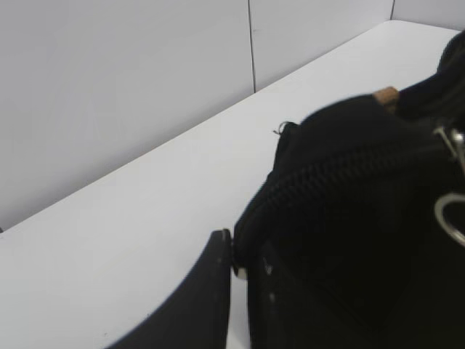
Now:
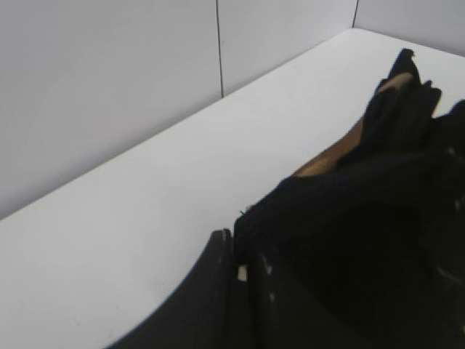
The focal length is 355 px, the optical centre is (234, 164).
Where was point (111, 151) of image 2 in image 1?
[138, 148]
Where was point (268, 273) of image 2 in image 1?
on the gripper
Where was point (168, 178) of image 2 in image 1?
[200, 173]
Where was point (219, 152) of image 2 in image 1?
[253, 145]
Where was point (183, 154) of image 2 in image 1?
[214, 148]
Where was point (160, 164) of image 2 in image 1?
[191, 159]
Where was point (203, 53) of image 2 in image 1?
[234, 43]
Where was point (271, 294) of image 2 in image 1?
on the gripper
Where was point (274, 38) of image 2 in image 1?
[308, 30]
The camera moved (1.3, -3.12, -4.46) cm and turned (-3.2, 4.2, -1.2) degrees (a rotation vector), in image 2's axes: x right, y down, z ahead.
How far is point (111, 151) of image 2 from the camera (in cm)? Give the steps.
In image 1: (138, 148)
Lens distortion: small
With the camera's turn undone = (138, 148) rotated by (3.2, -4.2, 1.2) degrees = (110, 125)
Disparity in y = 125 - 151 = -26 px
Pixels from centre = 125 - 164 = -39 px
Depth = (focal length * move down - pixels from centre * move ahead) / disparity = (355 * (-3.12) - (-39) * (-4.46)) / (-26) = (-1107.6 - 173.94) / (-26) = -1281.54 / (-26) = 49.3 cm
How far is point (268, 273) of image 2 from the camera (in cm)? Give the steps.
In image 1: it moves with the camera, so can't triangulate
Depth by eye: about 8.9 cm
